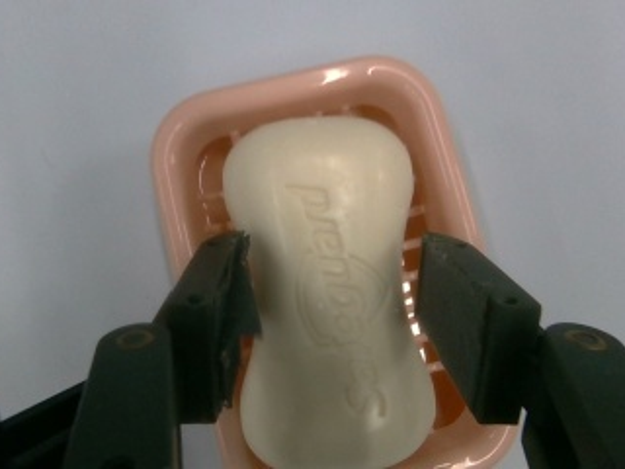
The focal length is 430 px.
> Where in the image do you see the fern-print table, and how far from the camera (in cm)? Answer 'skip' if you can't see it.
skip
> What's the depth of the pink soap dish near [170, 167] in this frame? A rough figure will do. Answer 'skip' if you can't see it.
12 cm
